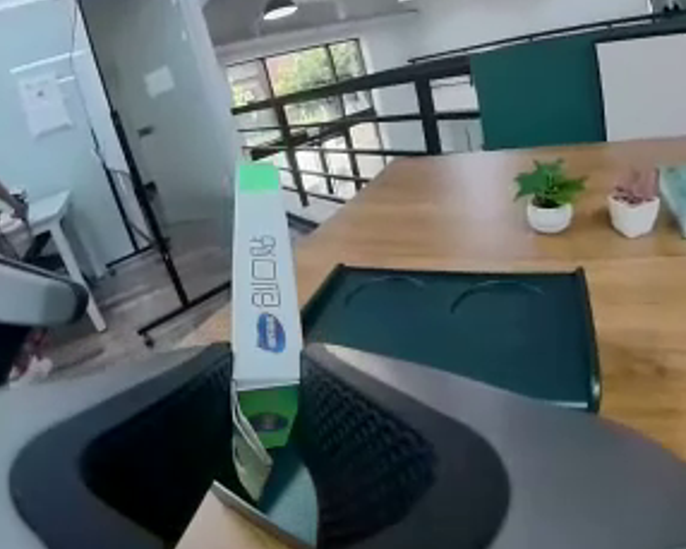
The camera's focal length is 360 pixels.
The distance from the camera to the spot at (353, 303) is 0.36 m.
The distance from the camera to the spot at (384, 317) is 0.33 m.
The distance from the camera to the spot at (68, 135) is 2.08 m.
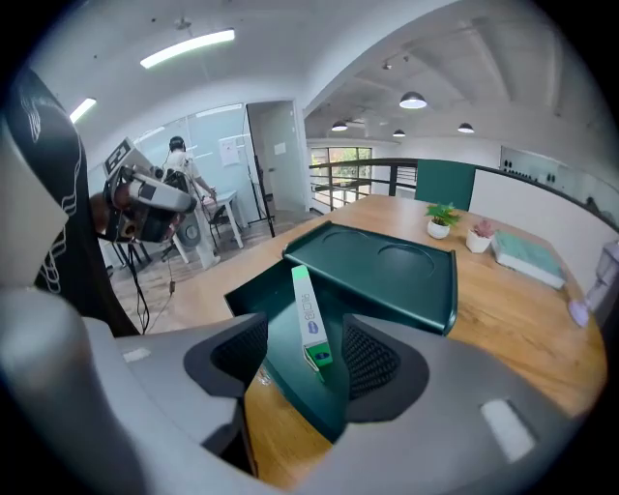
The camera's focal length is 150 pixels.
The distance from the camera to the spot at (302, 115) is 2.32 m.
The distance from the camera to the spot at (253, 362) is 0.07 m.
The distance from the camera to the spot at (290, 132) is 2.51 m.
